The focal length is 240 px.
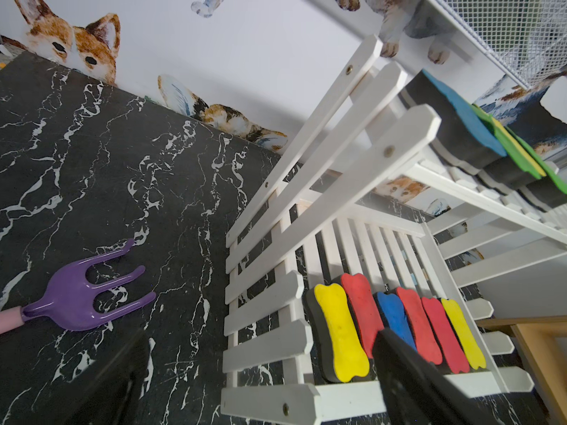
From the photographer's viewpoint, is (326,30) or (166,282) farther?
(326,30)

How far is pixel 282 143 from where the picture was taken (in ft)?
1.849

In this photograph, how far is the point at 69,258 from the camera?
0.816 feet

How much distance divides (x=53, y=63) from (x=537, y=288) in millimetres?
1147

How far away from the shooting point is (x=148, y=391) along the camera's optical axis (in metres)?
0.234

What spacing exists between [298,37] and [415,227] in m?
0.349

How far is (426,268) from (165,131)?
47.4 cm

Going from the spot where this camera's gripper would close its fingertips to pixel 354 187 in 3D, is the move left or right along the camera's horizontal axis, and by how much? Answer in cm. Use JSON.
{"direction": "right", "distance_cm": 5.4}

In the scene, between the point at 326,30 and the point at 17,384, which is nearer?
the point at 17,384

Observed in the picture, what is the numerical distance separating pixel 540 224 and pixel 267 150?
431 mm

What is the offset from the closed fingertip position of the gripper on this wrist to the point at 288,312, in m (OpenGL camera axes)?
(0.012, -0.028, -0.103)

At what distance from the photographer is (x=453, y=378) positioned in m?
0.262

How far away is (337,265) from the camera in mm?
276

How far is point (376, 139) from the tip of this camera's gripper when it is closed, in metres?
0.128

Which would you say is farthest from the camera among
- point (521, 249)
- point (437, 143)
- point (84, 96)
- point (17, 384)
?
point (84, 96)

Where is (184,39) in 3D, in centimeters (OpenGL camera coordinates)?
(-16.7, 27.3, -38.0)

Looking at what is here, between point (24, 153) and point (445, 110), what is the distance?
0.445 meters

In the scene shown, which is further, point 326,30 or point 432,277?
point 326,30

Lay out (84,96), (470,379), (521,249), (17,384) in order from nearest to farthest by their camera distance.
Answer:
(17,384)
(470,379)
(521,249)
(84,96)

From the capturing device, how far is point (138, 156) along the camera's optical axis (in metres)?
0.358

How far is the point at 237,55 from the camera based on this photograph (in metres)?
0.409

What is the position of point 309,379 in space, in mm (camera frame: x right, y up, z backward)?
(19, -119, -186)

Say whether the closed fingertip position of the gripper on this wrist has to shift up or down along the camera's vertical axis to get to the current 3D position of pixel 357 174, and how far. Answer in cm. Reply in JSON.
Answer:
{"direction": "up", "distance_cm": 7.2}

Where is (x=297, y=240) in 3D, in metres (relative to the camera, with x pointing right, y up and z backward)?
(0.010, -0.022, -0.200)

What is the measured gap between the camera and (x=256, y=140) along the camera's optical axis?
0.550 m

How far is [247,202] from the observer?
1.404ft

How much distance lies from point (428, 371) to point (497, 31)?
0.402 meters
